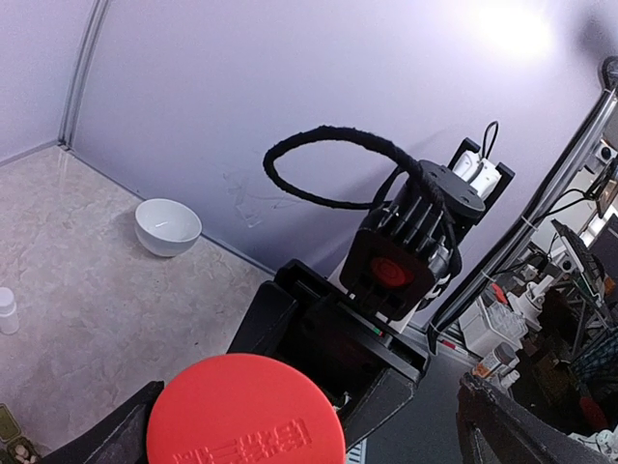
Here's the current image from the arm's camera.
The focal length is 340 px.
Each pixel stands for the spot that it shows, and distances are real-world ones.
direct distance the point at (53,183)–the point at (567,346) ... 4.061 meters
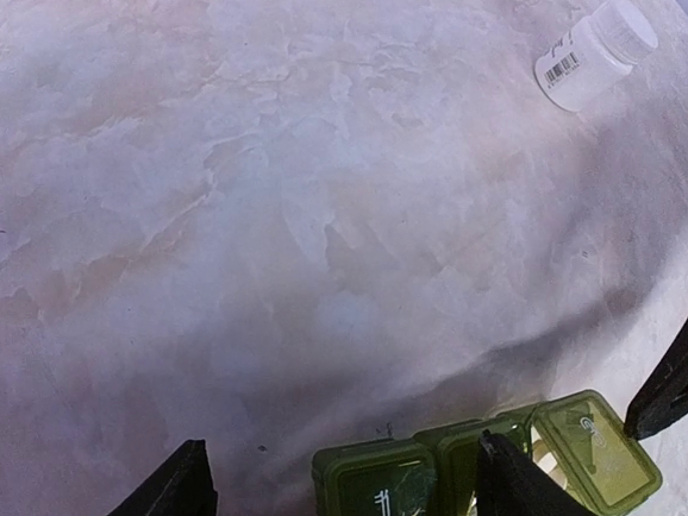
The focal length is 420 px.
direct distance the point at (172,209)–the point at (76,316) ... 0.042 meters
